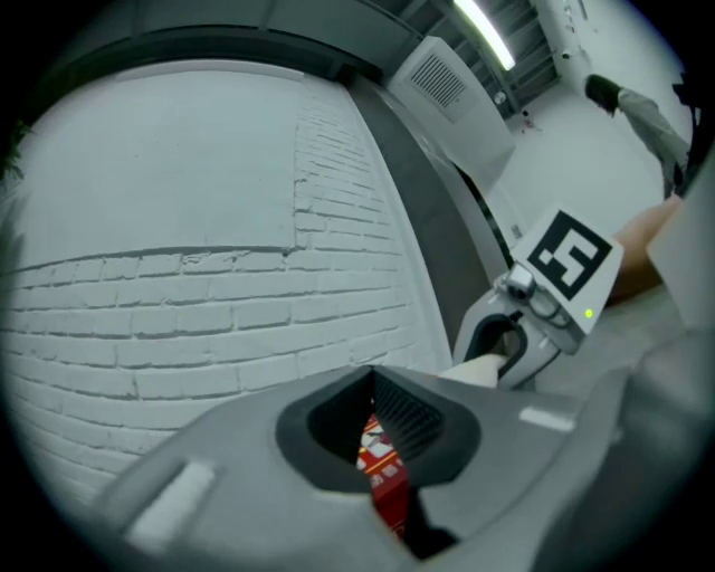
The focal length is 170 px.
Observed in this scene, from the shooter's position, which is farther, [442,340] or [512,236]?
[512,236]

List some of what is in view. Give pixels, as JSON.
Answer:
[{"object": "red box", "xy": [382, 475]}]

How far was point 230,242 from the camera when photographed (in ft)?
1.088

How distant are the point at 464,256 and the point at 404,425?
537 millimetres

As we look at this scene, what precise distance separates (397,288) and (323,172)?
508mm

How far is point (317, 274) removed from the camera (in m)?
0.428

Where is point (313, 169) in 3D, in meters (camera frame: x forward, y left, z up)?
(0.538, 0.181, 0.424)

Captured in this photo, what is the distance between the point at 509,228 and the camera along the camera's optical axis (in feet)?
6.780

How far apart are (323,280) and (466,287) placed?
434 mm

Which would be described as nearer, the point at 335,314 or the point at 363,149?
the point at 335,314

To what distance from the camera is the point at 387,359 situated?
450 mm

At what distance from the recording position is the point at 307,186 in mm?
501

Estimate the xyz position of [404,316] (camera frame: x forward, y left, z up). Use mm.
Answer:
(533, -138, -107)

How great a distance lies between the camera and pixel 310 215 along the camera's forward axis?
47.2 centimetres

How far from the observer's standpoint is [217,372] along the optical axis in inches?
9.69

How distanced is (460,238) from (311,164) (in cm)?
59.4

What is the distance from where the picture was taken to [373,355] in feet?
1.421

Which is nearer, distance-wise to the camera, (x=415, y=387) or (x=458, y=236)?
(x=415, y=387)
